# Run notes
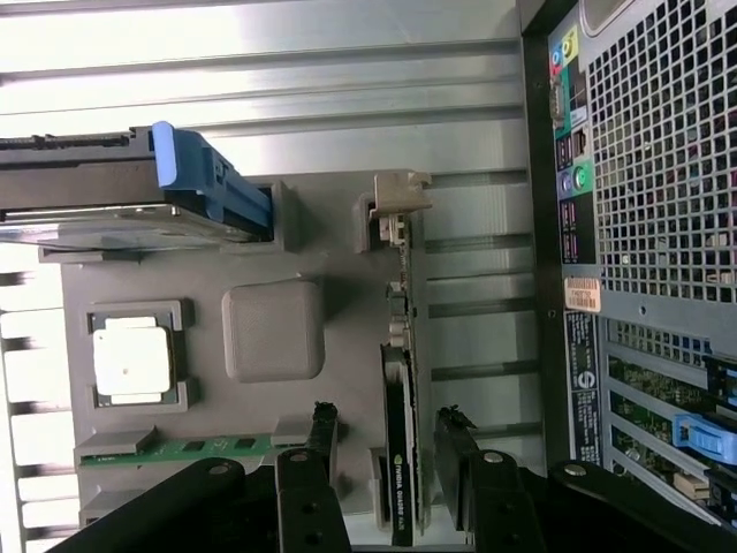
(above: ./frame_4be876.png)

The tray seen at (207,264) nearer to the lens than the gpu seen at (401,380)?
nope

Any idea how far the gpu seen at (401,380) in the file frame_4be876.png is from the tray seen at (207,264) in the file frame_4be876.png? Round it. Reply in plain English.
About 14 centimeters, straight-line.

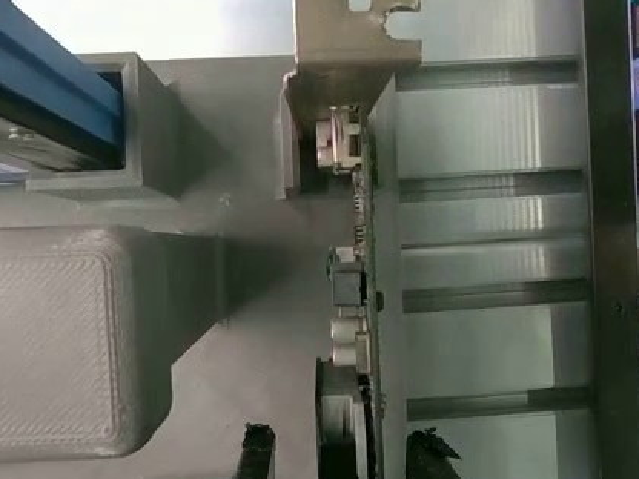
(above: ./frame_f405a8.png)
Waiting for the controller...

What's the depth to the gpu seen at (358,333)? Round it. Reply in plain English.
The depth is 14 centimeters.

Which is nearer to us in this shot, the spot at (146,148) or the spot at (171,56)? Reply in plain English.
Looks like the spot at (146,148).

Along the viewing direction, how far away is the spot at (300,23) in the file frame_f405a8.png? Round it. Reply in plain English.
Approximately 9 centimeters.

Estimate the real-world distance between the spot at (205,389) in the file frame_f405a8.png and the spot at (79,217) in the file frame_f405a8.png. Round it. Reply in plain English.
Somewhere around 7 centimeters.

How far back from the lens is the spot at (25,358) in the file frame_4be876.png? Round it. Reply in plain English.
Roughly 28 centimeters.

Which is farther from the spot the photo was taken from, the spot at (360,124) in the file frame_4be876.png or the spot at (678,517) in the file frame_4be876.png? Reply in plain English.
The spot at (360,124) in the file frame_4be876.png is the more distant one.

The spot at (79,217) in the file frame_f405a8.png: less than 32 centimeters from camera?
yep

